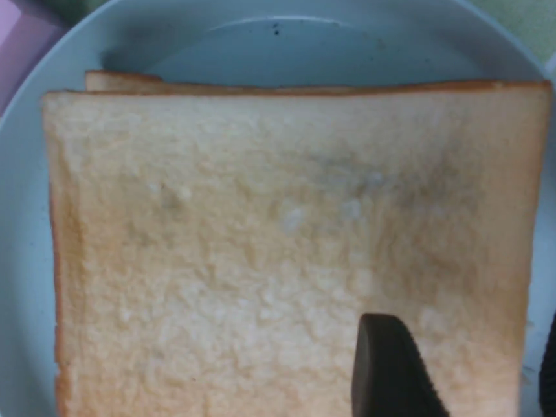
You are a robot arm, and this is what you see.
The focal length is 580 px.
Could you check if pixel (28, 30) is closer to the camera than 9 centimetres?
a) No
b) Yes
a)
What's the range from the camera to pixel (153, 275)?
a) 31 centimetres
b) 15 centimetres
b)
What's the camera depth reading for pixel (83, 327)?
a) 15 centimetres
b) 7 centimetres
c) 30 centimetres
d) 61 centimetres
a)
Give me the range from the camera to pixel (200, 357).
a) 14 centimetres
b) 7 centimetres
a)
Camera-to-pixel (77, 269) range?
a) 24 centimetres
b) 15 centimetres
b)
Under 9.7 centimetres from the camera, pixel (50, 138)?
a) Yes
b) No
b)
